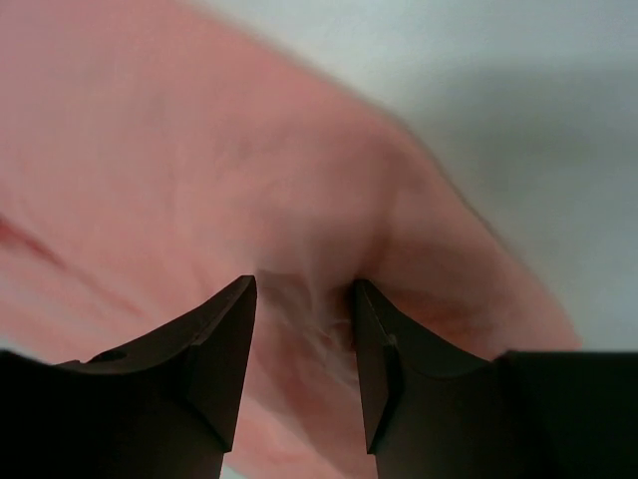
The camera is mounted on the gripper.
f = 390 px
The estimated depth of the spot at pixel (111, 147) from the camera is 15.7 cm.
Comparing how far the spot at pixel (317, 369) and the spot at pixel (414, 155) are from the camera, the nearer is the spot at pixel (414, 155).
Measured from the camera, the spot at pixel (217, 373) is 9.9 cm away.
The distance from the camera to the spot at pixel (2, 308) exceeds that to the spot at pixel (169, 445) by 16.9 cm.
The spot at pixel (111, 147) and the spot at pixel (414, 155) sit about 12.0 cm from each other.
